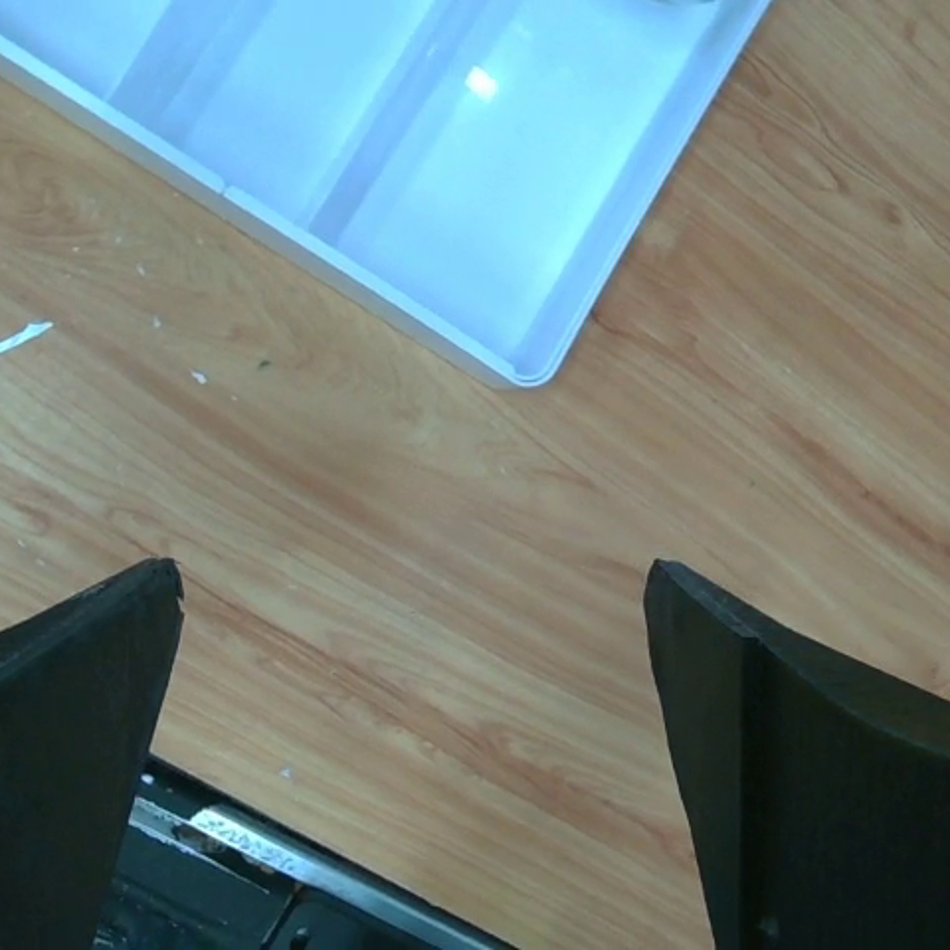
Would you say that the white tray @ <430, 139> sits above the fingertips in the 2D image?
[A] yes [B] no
A
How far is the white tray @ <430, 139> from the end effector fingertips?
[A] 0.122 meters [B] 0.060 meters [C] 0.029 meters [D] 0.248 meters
D
